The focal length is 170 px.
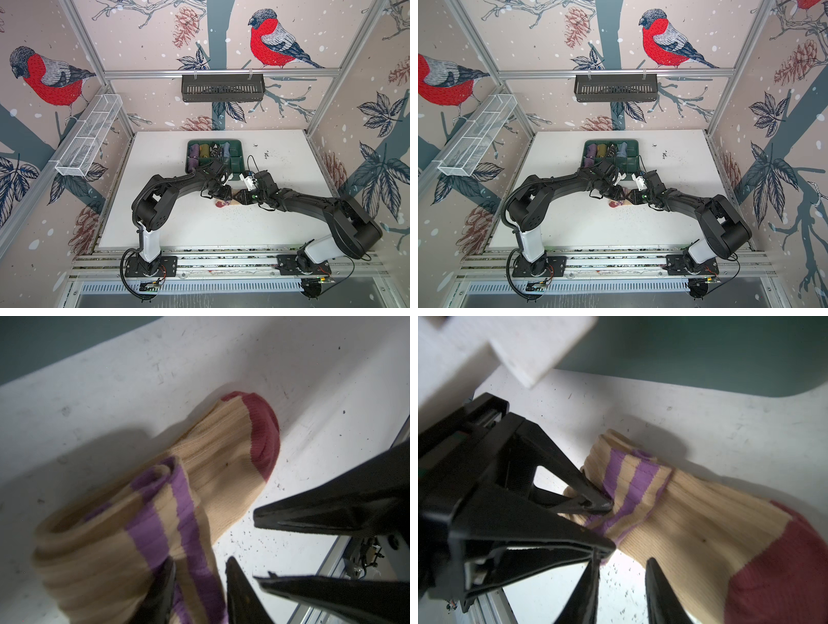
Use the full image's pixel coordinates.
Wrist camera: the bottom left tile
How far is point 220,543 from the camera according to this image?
14.3cm

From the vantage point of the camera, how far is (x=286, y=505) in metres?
0.089

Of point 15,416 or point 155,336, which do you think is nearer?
point 15,416

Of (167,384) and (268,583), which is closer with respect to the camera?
(268,583)

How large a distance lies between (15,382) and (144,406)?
5.0cm

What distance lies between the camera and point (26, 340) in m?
0.065

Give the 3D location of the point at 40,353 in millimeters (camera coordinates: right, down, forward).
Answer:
(-68, -45, 68)

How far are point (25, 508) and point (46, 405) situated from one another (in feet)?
0.142

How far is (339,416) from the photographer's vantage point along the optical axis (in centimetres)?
22.0

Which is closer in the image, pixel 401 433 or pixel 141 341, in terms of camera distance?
pixel 141 341

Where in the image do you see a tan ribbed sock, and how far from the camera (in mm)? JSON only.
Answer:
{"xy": [220, 454], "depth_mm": 116}

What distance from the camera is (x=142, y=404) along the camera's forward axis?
0.092 m

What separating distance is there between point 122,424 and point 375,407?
0.373 m

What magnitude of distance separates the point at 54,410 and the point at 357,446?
347 millimetres

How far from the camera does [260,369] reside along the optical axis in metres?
0.137

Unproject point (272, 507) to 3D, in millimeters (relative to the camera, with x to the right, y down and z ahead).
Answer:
(35, 18, 92)

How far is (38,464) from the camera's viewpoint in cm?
7.3

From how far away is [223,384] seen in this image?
0.390 feet
